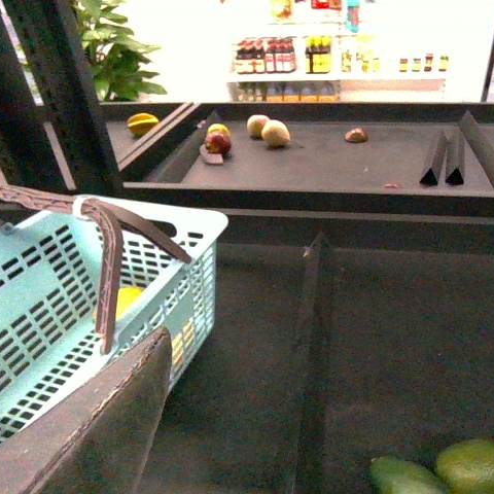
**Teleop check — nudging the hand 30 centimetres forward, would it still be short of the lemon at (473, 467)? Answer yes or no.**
no

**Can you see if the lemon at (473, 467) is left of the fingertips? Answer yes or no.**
no

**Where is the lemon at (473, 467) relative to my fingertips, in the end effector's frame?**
15.9 centimetres to the right; 32.0 centimetres down; 16.8 centimetres forward

